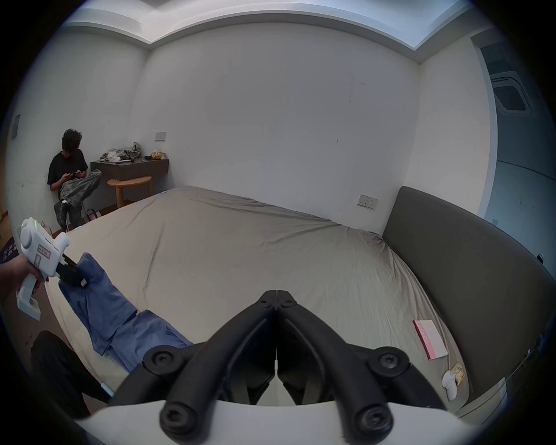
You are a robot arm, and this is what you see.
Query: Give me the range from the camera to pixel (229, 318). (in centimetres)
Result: 41.2 cm
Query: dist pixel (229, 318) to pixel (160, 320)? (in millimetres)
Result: 202 mm
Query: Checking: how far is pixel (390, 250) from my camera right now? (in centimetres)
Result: 108.4 cm
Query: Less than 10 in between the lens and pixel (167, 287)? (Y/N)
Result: N
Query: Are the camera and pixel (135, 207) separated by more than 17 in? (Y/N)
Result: Y
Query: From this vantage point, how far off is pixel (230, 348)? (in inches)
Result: 2.1 in
